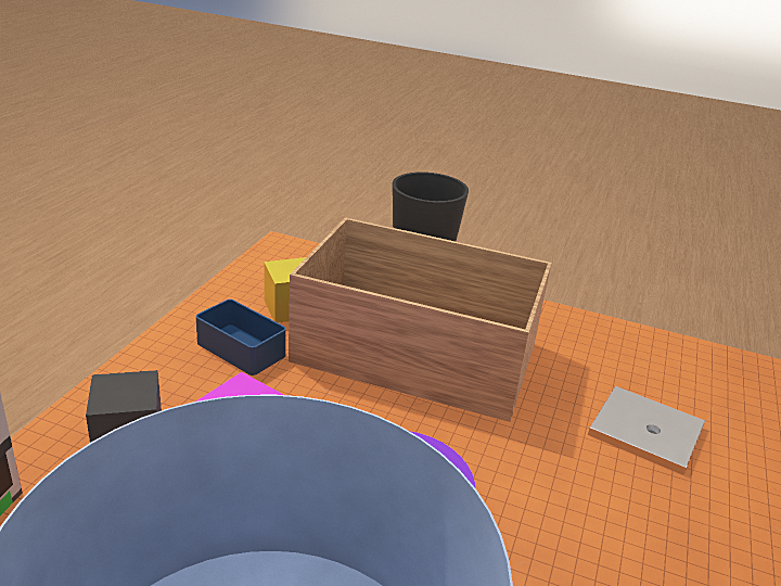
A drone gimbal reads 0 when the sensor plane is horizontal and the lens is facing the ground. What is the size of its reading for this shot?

60°

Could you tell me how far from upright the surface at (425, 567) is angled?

4°

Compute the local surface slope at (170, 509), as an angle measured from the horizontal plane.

86°

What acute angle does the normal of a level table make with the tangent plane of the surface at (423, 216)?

6°

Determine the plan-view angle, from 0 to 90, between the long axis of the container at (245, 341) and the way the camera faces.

56°

